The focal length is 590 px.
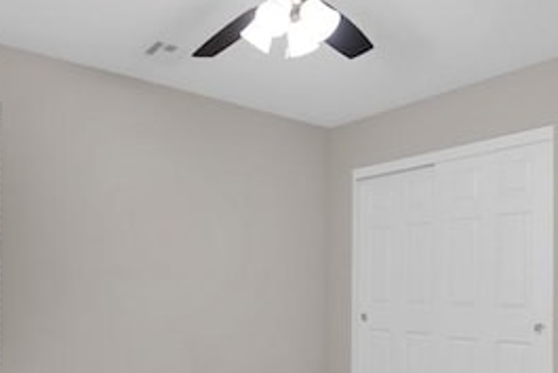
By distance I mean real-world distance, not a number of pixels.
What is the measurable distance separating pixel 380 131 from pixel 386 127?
65mm

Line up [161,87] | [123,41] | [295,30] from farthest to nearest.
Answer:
[161,87]
[123,41]
[295,30]

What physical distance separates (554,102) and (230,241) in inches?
87.9

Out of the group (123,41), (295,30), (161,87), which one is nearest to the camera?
(295,30)

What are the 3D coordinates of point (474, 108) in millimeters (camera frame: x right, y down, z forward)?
(1268, -470, 4145)

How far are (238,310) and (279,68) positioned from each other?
1715 mm

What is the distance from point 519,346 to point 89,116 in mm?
3012

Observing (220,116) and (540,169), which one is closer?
(540,169)

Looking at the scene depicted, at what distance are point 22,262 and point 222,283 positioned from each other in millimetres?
1449

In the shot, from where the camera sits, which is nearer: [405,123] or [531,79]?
[531,79]

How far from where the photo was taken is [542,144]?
3770 millimetres

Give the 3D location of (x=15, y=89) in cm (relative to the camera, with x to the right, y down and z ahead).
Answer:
(-151, -53, 344)

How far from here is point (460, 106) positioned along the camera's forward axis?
423cm

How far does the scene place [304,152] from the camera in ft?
16.4

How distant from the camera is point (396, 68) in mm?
3847

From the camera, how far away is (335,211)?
501cm

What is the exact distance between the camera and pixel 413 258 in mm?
4385

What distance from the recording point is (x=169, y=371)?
3839 mm

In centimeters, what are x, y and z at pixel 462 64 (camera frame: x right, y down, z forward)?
(108, -69, 381)

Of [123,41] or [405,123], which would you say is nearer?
[123,41]

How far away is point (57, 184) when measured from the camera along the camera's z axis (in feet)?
11.5

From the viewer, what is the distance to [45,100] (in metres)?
3.55

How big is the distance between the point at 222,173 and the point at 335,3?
1665 mm
